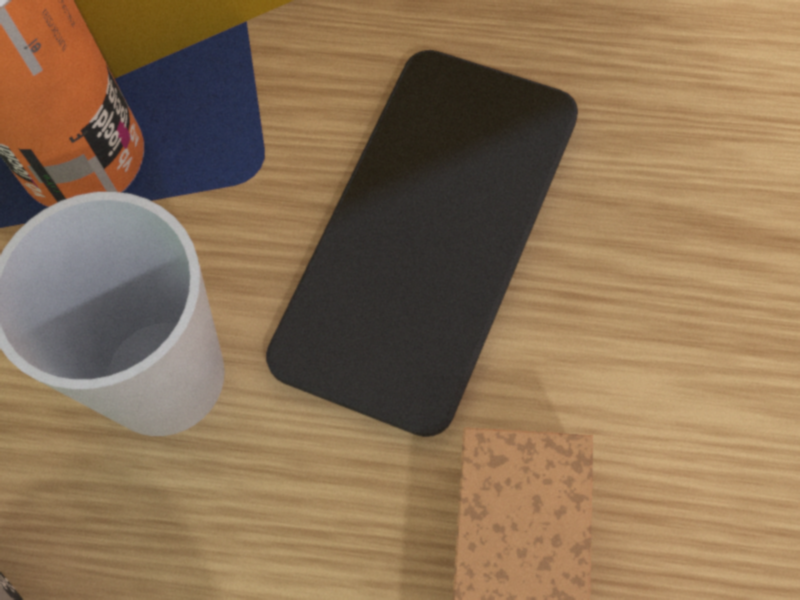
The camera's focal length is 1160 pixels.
lens-to-cup at pixel (x=112, y=312) distance - 17 inches.
the phone at pixel (x=423, y=243) depth (from camera) - 18 inches.
line length pixel (x=154, y=377) to the phone at pixel (x=423, y=243) - 5 inches.
distance from the cup at pixel (x=112, y=312) to pixel (x=1, y=169) - 4 inches.
pixel (x=154, y=377) vs pixel (x=394, y=283) nearer - Pixel (x=154, y=377).
pixel (x=1, y=169) or pixel (x=75, y=346) in front - Pixel (x=75, y=346).
distance camera to pixel (x=357, y=291) - 18 inches.
